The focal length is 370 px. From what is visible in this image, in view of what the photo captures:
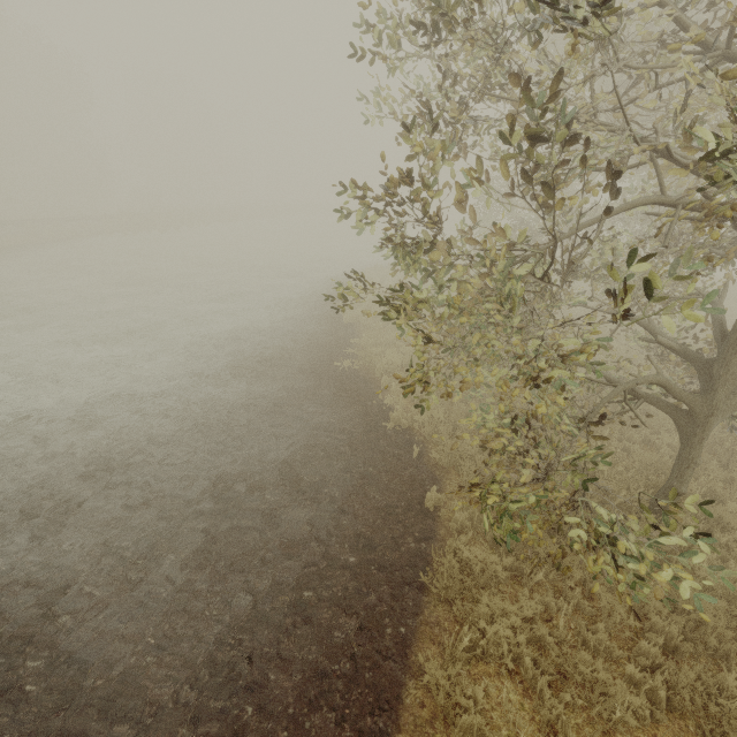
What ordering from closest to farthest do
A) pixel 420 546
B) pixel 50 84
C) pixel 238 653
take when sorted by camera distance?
pixel 238 653 → pixel 420 546 → pixel 50 84

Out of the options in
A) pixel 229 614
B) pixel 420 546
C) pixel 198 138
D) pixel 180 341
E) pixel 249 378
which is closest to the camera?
pixel 229 614

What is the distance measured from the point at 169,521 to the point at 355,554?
2898mm

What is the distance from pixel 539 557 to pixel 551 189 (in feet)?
15.7

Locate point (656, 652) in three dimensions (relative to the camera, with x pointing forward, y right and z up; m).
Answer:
(4.08, 3.19, -3.14)

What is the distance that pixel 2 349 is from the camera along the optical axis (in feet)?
35.0

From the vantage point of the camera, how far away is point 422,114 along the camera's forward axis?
427 centimetres

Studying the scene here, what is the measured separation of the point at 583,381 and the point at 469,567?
3.18m

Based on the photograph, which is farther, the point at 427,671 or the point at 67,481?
the point at 67,481

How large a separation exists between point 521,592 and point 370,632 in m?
2.00

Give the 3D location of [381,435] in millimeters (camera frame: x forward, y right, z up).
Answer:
(7781, 280, -1423)

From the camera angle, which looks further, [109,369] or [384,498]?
[109,369]

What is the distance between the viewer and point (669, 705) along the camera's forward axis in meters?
3.81

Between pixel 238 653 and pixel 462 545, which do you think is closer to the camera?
pixel 238 653

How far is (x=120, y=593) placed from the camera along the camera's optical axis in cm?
463

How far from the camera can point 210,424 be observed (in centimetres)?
789

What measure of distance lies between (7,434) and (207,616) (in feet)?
20.3

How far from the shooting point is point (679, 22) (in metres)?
3.61

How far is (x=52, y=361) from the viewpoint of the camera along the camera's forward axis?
10.2 metres

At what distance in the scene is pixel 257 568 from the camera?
502 cm

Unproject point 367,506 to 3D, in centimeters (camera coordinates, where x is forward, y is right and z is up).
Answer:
(607, -1, -227)

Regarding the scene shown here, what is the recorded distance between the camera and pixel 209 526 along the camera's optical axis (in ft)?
18.3
